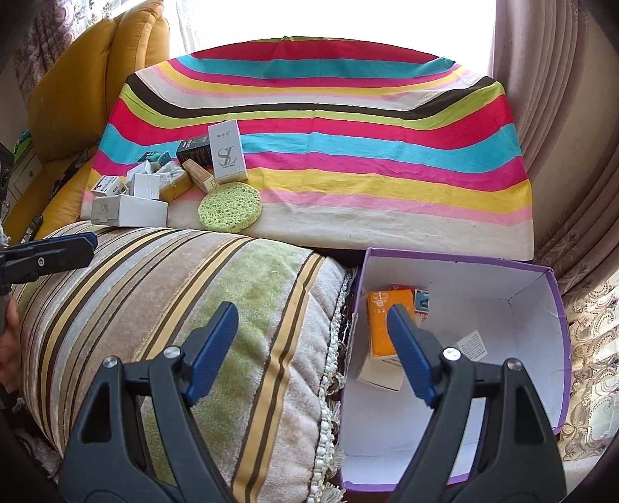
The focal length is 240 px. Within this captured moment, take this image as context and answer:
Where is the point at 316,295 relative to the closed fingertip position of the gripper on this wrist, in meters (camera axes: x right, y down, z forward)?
(0.001, 0.008, 0.061)

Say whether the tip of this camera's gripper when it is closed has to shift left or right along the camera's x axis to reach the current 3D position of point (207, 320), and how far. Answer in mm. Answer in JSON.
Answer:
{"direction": "left", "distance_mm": 62}

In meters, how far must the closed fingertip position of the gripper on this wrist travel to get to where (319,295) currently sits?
0.062

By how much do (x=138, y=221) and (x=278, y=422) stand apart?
0.247 meters

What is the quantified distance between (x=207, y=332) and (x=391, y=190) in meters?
0.282

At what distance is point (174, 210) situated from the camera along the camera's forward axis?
28.8 cm

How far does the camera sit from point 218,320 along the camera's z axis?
0.305ft

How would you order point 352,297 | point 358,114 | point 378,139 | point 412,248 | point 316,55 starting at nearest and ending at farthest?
1. point 352,297
2. point 412,248
3. point 378,139
4. point 358,114
5. point 316,55

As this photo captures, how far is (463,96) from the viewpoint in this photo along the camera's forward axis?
34.8 cm

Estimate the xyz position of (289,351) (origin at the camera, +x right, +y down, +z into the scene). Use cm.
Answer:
(-1.4, 6.6, 13.0)

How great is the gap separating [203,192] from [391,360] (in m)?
0.323

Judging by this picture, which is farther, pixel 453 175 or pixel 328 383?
pixel 453 175

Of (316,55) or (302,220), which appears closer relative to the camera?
(302,220)

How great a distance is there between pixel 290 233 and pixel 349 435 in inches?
9.36

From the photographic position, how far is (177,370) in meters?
0.062

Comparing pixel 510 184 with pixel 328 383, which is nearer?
pixel 328 383

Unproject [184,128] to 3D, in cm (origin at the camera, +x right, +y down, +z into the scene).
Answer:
(-29.2, -25.6, 44.2)

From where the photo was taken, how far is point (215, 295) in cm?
13.8

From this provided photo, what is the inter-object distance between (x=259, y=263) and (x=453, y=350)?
146 mm

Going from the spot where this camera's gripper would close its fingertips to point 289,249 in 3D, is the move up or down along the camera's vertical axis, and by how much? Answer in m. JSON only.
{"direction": "up", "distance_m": 0.029}

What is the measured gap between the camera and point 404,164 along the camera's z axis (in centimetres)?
33.7

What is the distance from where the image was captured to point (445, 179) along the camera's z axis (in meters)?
0.319

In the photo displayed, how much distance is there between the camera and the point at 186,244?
18.0 centimetres

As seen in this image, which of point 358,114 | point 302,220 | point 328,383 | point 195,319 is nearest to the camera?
point 195,319

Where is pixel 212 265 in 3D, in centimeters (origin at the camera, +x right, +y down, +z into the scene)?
(-7.3, 1.8, 16.3)

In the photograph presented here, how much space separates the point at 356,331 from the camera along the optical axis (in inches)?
10.20

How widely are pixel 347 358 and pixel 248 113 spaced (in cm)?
50.0
